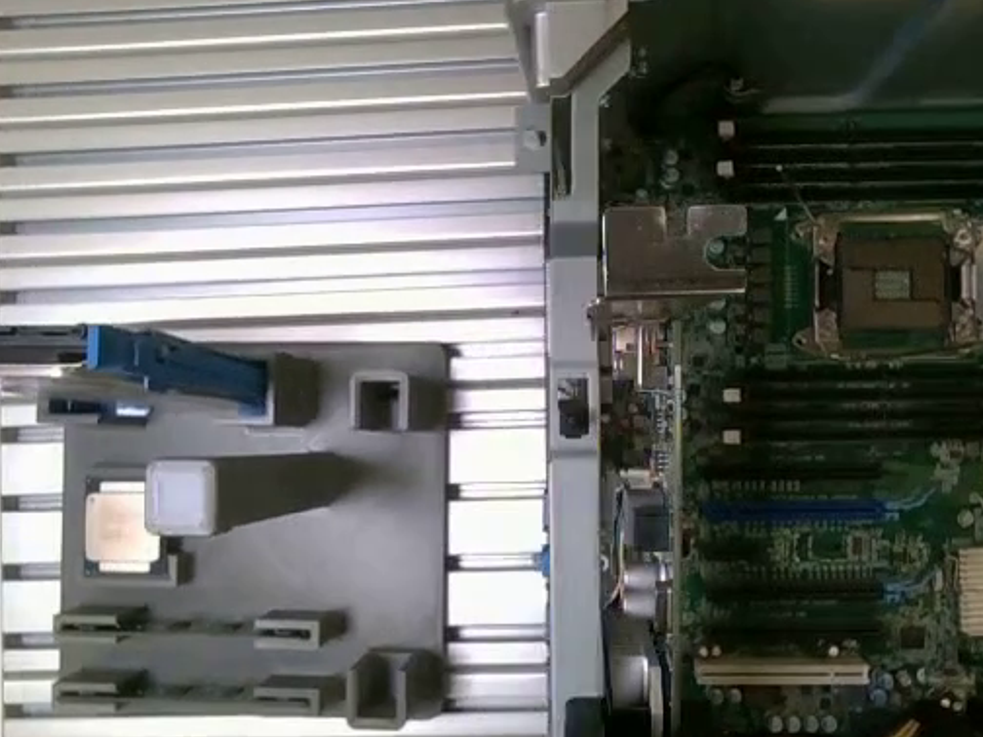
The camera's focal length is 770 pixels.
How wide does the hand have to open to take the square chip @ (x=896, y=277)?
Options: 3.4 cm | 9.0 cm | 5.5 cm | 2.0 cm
5.5 cm
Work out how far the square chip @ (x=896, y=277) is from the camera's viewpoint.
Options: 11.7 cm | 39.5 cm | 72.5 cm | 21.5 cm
39.5 cm
